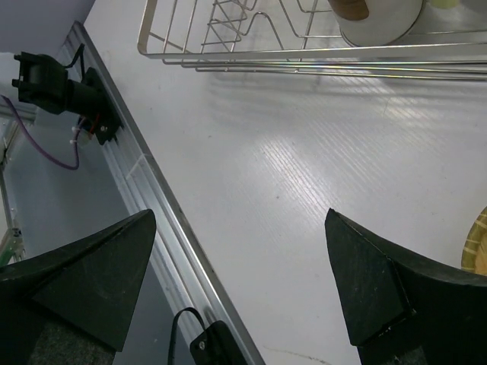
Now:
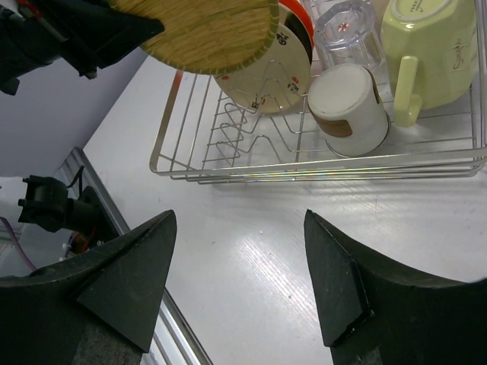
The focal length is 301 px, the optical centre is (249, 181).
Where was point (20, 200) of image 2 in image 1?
[13, 80]
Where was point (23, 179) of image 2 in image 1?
[15, 56]
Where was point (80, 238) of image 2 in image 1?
[88, 120]
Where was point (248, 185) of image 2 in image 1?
[248, 75]
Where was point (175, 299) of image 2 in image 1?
[172, 189]
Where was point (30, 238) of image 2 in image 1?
[46, 119]
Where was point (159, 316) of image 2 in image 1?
[158, 202]
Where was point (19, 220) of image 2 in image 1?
[20, 100]
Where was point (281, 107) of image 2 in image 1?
out of view
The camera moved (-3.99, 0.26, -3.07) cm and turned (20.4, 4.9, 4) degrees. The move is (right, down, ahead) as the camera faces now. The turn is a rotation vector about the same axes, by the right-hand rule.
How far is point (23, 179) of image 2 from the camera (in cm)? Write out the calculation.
In image 1: (15, 56)
Lens distortion: small
Corrected for the turn = (15, 56) rotated by (-20.4, -4.9, -4) degrees = (-15, 182)
Shift in x = -15 - 23 = -38 px
Pixels from centre = -15 - 249 = -264 px
Depth = (focal length * move right - pixels from centre * move ahead) / shift = (301 * (-3.99) - (-264) * (-3.07)) / (-38) = (-1200.99 - 810.48) / (-38) = -2011.47 / (-38) = 52.9 cm
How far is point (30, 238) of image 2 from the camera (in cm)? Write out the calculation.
In image 1: (46, 119)
Lens distortion: small
Corrected for the turn = (46, 119) rotated by (-20.4, -4.9, -4) degrees = (6, 243)
Shift in x = 6 - 30 = -24 px
Pixels from centre = 6 - 249 = -243 px
Depth = (focal length * move right - pixels from centre * move ahead) / shift = (301 * (-3.99) - (-243) * (-3.07)) / (-24) = (-1200.99 - 746.01) / (-24) = -1947 / (-24) = 81.1 cm
